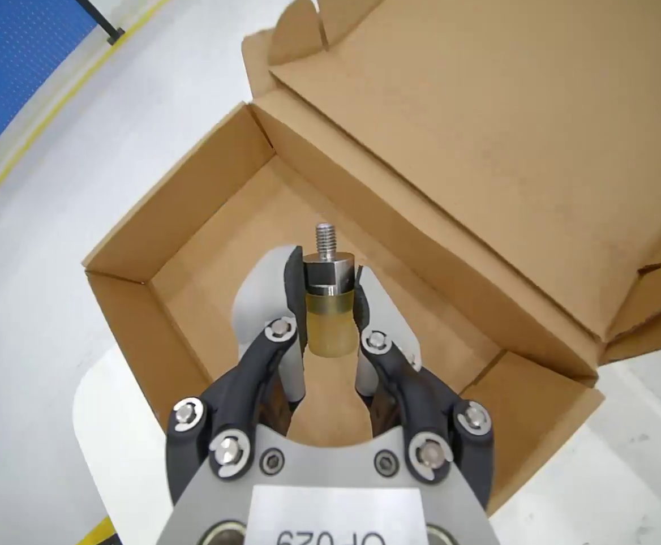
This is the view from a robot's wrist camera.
distance between the threaded stud at pixel (326,263) and point (220,400) (inches) = 2.6
the threaded stud at pixel (326,263) depth value (inches) = 4.7
lens-to-point (137,90) distance (inches) = 59.9
